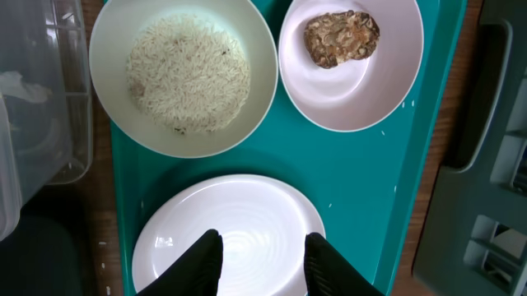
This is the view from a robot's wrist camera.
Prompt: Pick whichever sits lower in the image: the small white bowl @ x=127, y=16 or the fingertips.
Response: the fingertips

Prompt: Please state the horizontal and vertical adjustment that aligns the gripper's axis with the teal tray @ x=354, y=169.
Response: right: 9.6 centimeters, down: 7.2 centimeters

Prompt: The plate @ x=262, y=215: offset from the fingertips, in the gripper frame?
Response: left: 0.1 centimeters, down: 10.6 centimeters, forward: 14.1 centimeters

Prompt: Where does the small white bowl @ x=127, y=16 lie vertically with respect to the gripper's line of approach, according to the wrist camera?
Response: up: 7.4 centimeters

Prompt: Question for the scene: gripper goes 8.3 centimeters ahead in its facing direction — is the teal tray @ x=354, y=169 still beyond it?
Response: yes

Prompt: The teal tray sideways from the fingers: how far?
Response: right: 9.6 centimeters

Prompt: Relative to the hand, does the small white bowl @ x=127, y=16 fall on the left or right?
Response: left

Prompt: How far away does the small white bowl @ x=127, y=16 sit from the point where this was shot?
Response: 16.3 centimeters

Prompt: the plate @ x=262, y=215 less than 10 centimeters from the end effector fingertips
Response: no

